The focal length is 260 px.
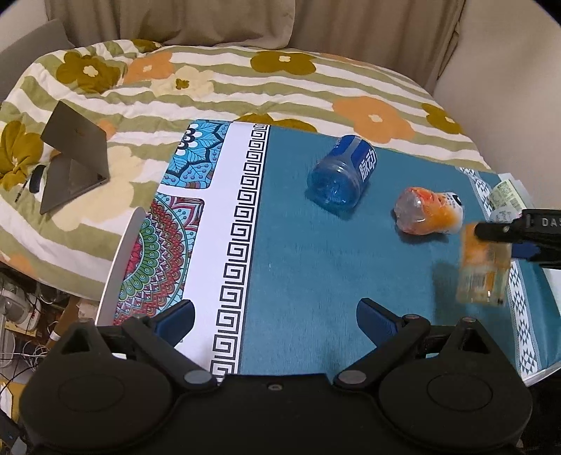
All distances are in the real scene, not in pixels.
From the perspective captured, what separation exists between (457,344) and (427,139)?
0.901 metres

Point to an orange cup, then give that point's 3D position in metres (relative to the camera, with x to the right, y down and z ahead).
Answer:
[429,211], at (0.179, -0.036, 0.264)

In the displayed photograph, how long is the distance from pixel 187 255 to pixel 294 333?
0.442ft

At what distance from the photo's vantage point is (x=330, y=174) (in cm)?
27.3

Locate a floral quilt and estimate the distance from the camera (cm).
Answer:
(245,80), 80.3 cm

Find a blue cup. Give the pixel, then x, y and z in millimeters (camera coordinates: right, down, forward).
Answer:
[341, 175], at (71, -72, 267)

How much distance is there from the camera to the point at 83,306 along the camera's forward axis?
1.932 ft

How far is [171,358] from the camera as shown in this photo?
6.8 cm

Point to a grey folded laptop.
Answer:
(75, 161)

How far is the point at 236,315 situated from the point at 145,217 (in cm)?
14.7

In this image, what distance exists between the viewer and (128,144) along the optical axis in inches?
23.97

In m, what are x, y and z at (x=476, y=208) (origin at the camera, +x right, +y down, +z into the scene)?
(0.354, -0.061, 0.357)

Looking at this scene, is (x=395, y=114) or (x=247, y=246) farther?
(x=395, y=114)

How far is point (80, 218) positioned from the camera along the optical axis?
1.566ft

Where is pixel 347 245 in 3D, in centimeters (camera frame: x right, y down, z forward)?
(8.4, 0.3, 29.3)

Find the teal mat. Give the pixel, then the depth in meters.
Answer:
(297, 262), 0.276 meters

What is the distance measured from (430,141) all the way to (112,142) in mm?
1013

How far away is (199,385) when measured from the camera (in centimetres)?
5.7

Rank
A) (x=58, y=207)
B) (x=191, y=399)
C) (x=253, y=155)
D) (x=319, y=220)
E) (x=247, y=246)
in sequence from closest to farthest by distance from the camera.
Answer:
(x=191, y=399) < (x=247, y=246) < (x=319, y=220) < (x=253, y=155) < (x=58, y=207)

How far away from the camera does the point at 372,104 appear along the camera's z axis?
0.798 m

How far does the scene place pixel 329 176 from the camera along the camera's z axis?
275 millimetres

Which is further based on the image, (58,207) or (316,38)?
(316,38)
